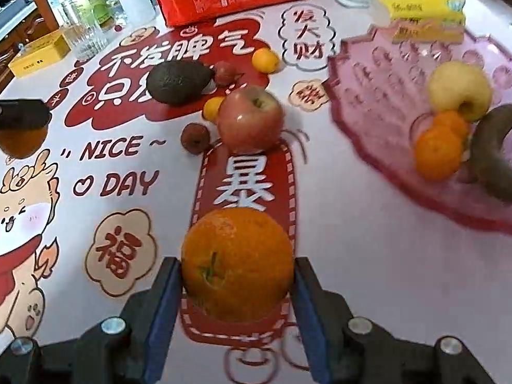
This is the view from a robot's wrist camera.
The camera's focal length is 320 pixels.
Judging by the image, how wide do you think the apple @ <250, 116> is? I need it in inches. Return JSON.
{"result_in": 2.5}

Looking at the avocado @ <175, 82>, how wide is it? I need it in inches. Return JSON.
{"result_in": 3.0}

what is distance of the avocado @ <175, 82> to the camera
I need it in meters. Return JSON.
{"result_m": 0.359}

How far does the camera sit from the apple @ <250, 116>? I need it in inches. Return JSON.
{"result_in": 10.9}

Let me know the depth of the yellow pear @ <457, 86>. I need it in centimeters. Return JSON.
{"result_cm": 23.6}

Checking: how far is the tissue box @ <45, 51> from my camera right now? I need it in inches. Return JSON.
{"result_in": 23.7}

